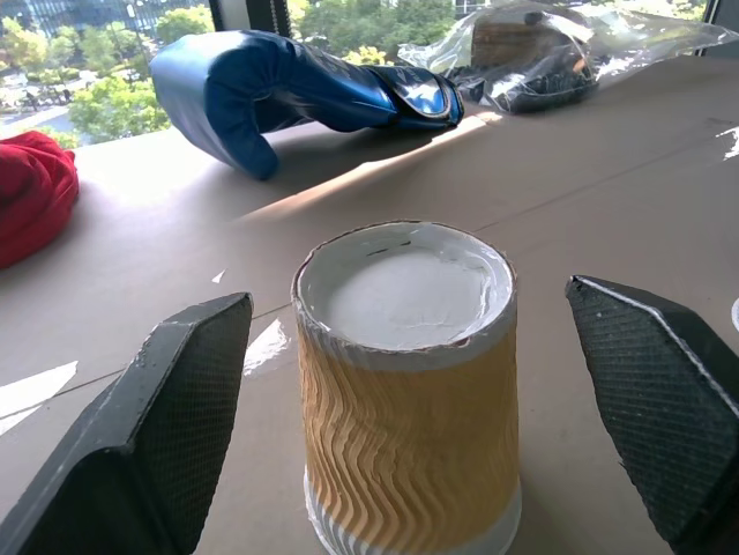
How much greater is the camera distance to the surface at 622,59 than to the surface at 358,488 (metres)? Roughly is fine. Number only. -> 0.43
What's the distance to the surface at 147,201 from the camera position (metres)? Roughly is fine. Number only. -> 0.37
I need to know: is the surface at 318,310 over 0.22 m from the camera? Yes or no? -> No.
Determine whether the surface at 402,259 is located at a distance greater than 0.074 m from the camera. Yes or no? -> Yes.
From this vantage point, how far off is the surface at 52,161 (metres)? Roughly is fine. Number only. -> 0.33
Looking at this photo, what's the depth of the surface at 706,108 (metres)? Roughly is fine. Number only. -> 0.45
